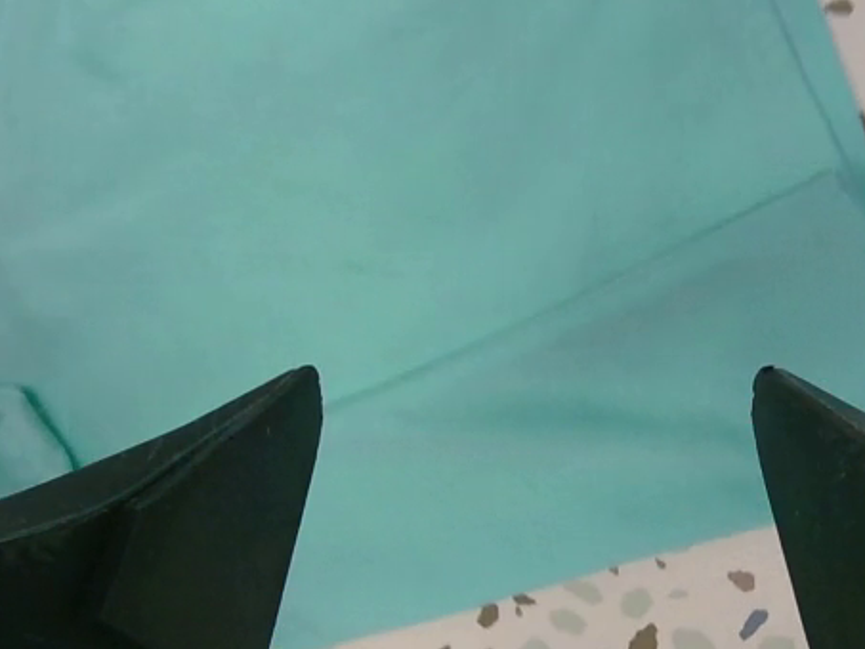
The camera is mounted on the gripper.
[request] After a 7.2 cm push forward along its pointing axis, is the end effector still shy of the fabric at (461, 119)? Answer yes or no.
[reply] Yes.
